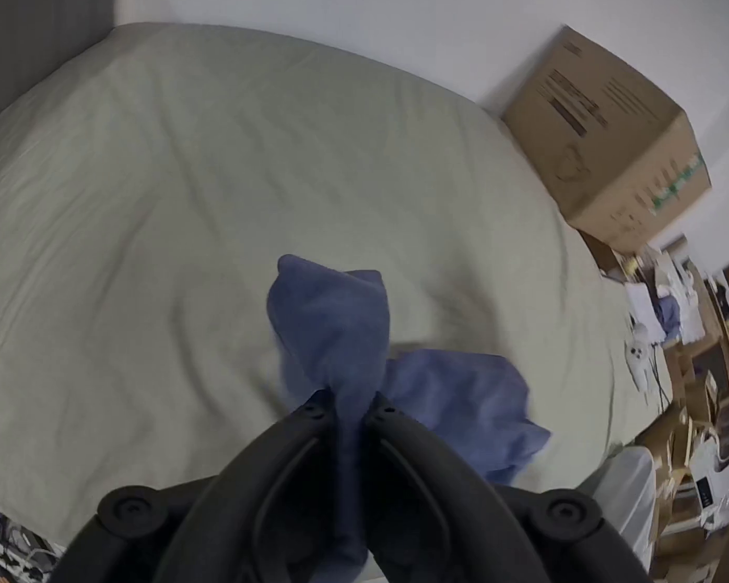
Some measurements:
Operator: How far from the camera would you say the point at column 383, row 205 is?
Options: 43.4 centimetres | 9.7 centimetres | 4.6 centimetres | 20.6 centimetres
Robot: 43.4 centimetres
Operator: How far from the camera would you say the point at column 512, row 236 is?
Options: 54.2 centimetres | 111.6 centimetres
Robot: 54.2 centimetres
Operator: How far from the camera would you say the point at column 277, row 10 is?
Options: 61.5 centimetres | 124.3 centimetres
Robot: 61.5 centimetres
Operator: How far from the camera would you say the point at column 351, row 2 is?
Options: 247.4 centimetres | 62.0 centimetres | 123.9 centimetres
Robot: 62.0 centimetres
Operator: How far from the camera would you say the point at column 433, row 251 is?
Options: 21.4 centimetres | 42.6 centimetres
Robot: 42.6 centimetres
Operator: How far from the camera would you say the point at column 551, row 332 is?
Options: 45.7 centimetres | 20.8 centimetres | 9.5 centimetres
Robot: 45.7 centimetres
